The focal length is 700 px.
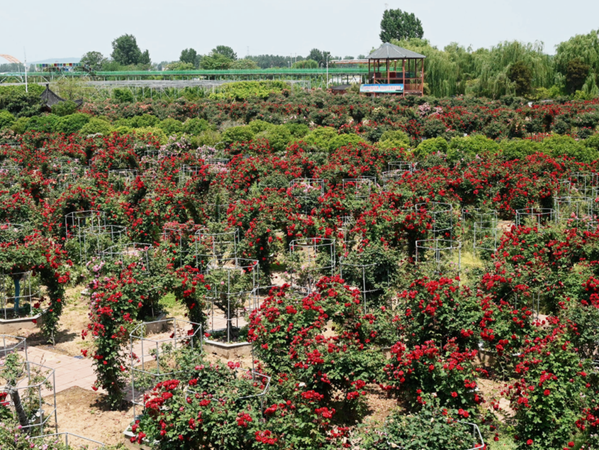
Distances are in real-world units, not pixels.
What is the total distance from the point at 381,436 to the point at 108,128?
3318cm

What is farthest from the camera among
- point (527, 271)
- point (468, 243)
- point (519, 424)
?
point (468, 243)

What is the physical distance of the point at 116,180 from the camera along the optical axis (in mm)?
24111

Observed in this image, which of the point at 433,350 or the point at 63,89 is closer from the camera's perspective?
the point at 433,350

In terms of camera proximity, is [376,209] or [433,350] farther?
[376,209]

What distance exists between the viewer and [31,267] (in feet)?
48.0

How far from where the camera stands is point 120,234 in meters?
18.9

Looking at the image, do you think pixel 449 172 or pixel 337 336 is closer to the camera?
pixel 337 336

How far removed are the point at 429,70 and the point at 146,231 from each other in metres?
51.5

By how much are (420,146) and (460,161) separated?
530 centimetres

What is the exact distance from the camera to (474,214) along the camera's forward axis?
20.8 metres

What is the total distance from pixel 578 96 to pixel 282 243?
4741 cm

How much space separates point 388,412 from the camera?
11813mm

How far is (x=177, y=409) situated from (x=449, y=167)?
18.9 m

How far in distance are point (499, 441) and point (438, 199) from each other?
1039cm

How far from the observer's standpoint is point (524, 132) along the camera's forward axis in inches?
1535

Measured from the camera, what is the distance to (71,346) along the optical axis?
1496 centimetres

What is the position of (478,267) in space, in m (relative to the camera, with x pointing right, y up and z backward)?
(4.22, -0.99, -16.59)

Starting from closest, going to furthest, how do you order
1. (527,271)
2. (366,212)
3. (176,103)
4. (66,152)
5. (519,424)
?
(519,424)
(527,271)
(366,212)
(66,152)
(176,103)

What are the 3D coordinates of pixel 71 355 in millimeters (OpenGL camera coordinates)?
(-4725, -2704, -14435)

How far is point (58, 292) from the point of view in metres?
14.8

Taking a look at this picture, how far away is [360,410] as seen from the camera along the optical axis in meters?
10.3

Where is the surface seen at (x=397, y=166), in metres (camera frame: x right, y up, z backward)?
(4.01, 2.40, -28.73)
